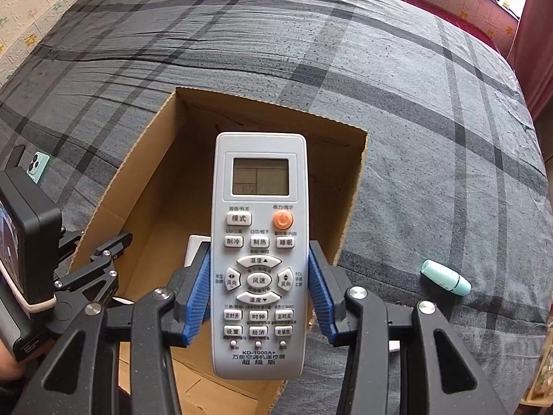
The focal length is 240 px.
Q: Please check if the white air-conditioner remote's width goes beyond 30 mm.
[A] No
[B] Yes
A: B
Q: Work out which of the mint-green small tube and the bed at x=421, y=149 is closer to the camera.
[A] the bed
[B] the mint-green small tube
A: B
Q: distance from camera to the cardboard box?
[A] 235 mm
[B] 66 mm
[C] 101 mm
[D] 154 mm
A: A
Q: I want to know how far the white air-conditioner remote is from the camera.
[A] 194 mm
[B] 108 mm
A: B
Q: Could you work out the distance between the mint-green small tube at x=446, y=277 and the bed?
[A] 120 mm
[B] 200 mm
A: B
